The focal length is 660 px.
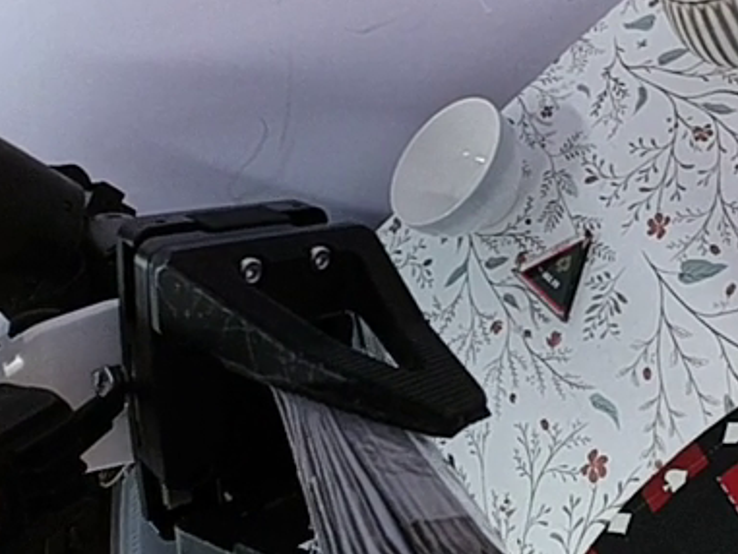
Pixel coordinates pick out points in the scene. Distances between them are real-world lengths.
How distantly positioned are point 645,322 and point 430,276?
8.80 inches

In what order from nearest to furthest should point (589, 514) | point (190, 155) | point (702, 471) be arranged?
point (702, 471)
point (589, 514)
point (190, 155)

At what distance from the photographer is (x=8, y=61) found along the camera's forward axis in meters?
0.559

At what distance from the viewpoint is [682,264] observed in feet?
1.238

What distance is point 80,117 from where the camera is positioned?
61.1cm

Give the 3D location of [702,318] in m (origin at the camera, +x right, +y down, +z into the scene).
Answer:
(0.194, 0.023, 0.351)

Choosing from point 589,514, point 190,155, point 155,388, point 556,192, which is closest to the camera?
point 155,388

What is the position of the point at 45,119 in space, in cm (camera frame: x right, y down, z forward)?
(-32.8, -16.0, 60.4)

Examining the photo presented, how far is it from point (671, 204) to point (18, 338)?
1.270ft

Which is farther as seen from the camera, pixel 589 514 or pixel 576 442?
pixel 576 442

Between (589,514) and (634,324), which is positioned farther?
(634,324)

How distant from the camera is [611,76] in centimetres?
50.1

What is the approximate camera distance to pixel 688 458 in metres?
0.319

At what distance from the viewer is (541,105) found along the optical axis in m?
0.554

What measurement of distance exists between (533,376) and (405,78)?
341mm

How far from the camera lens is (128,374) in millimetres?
179

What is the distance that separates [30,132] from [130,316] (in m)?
0.546

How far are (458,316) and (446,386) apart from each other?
1.274 feet

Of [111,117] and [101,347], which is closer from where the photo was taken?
[101,347]

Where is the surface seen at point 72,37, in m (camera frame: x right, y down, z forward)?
(-0.283, -0.224, 0.557)

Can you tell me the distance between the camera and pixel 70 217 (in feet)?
0.706

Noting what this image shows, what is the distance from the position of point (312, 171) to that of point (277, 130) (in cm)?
6.1

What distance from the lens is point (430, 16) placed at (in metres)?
0.594
